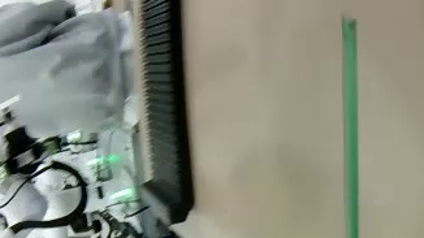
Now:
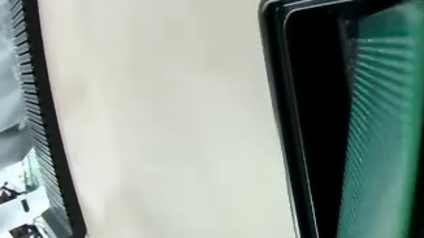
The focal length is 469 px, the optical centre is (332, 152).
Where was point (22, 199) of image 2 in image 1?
[97, 186]
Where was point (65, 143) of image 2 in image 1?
[191, 112]
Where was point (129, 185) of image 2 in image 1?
[276, 141]
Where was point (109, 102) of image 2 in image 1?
[272, 61]
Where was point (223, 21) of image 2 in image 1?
out of view
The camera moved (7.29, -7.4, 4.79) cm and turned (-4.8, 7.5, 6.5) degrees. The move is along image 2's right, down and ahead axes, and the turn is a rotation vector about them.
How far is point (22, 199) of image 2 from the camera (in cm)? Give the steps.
In image 1: (97, 186)
Lens distortion: too large to triangulate
Depth by eye ≈ 161.9 cm
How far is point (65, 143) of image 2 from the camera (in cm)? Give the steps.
In image 1: (191, 112)
Lens distortion: too large to triangulate
Depth by eye ≈ 59.6 cm
